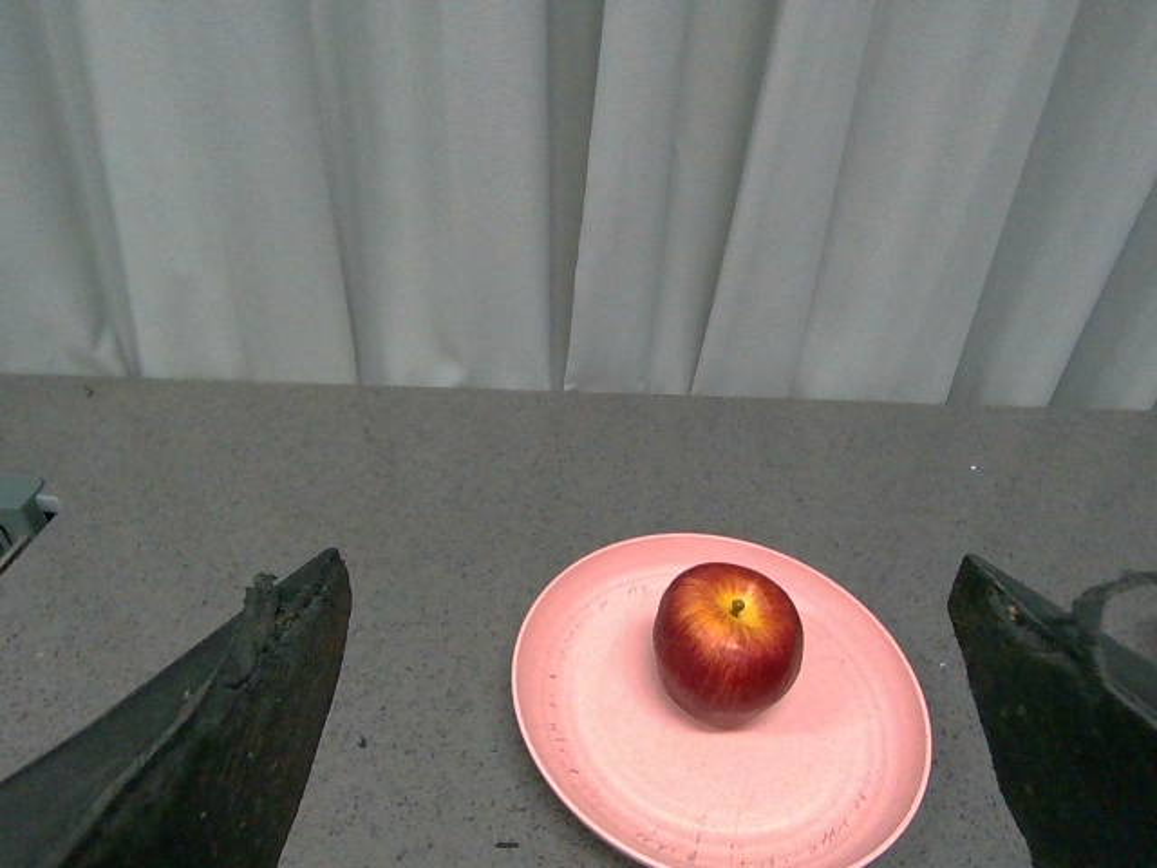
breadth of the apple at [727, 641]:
77 millimetres
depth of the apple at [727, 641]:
359 millimetres
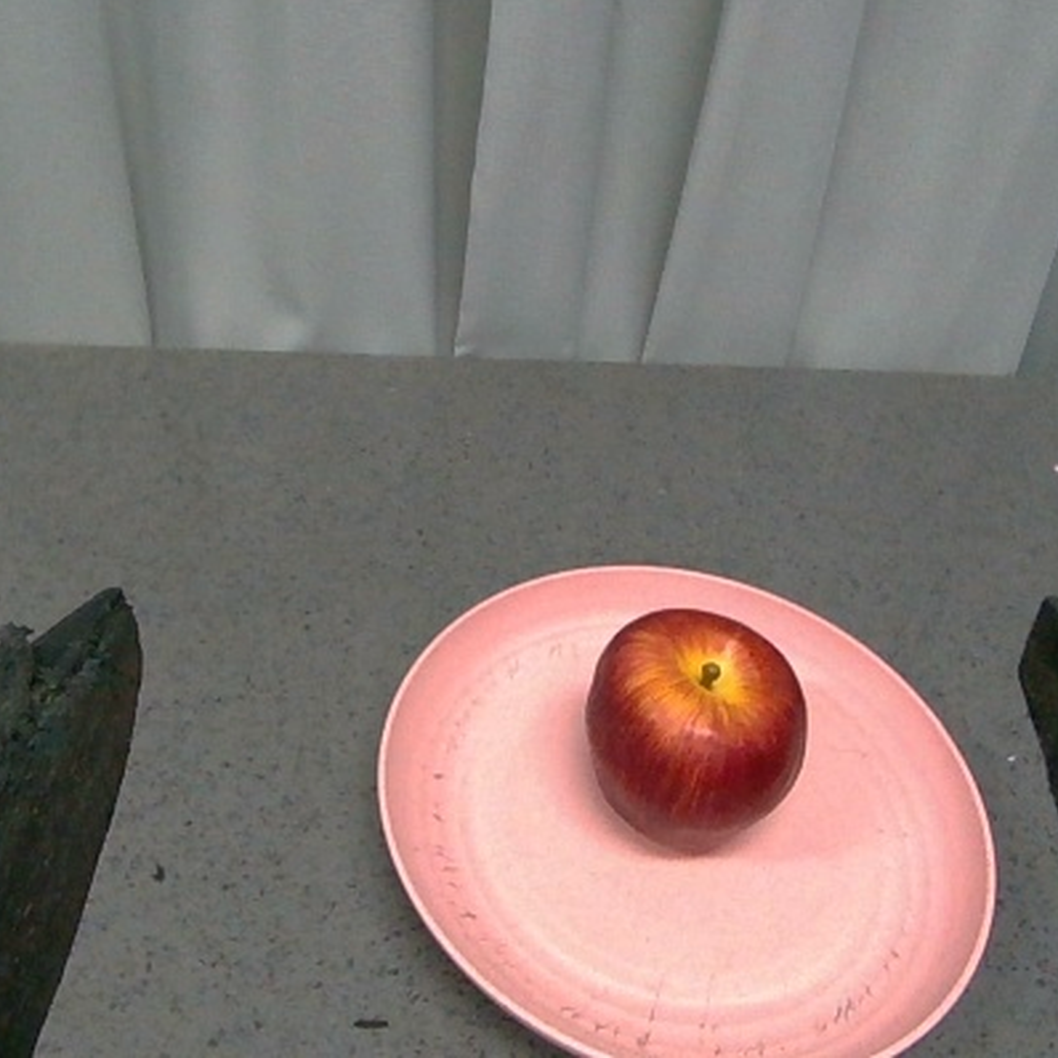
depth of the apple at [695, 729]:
358 millimetres
